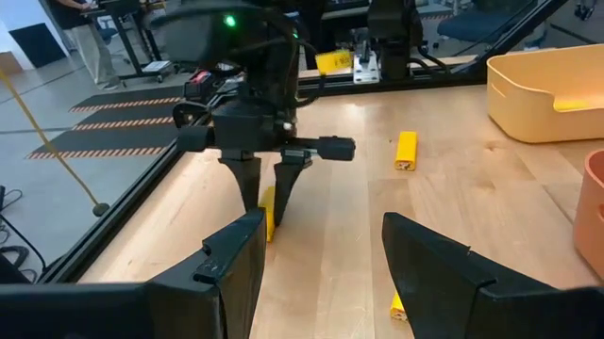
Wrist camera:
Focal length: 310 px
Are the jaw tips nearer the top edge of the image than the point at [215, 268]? Yes.
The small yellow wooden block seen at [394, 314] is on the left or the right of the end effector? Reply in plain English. To line up with the small yellow wooden block seen at [394, 314], the gripper must shift right.
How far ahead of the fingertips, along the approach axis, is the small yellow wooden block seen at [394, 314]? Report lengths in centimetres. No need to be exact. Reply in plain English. Along the gripper's pointing direction, the small yellow wooden block seen at [394, 314] lies ahead of the fingertips by 9 cm.
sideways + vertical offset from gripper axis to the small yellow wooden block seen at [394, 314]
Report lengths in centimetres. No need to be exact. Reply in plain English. The in-plane displacement from the gripper axis to the small yellow wooden block seen at [394, 314] amounts to 6 cm right and 13 cm down.
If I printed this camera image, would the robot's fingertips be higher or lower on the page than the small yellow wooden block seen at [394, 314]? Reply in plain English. In the camera image, the robot's fingertips appear higher than the small yellow wooden block seen at [394, 314].
